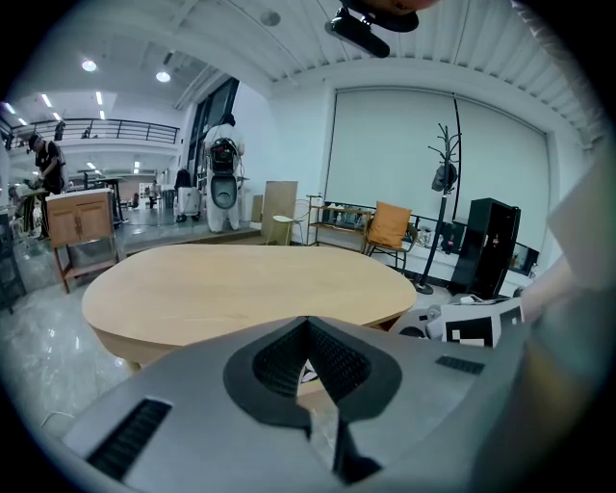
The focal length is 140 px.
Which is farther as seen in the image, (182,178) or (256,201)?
(182,178)

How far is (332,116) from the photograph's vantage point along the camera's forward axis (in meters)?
1.739

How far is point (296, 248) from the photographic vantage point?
66.0 cm

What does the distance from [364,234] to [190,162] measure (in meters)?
6.622

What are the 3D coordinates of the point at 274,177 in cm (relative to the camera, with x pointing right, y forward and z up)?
(-51.7, 219.9, 110.1)

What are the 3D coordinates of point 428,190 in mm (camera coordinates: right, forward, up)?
(1488, 1413, 681)

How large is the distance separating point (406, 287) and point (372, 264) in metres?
0.192

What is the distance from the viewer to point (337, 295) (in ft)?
1.089

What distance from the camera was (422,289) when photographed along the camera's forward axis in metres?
1.267

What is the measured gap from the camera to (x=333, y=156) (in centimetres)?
190.9

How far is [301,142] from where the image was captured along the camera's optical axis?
1.871 m

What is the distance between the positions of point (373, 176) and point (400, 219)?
0.707 meters

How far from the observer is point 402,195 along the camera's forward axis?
158.2 cm

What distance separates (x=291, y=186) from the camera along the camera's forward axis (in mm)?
2072

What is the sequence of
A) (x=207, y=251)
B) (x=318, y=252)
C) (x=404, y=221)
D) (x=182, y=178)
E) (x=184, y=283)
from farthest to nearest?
(x=182, y=178)
(x=404, y=221)
(x=318, y=252)
(x=207, y=251)
(x=184, y=283)

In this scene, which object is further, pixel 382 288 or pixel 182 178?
pixel 182 178

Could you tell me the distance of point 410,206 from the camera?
1.562 m

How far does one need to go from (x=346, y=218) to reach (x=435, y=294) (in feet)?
4.881

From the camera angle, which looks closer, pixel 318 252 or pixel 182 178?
pixel 318 252

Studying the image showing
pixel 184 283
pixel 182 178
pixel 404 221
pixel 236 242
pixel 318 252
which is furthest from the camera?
pixel 182 178

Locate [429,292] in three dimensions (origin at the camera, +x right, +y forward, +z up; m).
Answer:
(1.285, 1.224, -0.487)

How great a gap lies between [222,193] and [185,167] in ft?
17.207

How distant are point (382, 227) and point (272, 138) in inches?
87.05
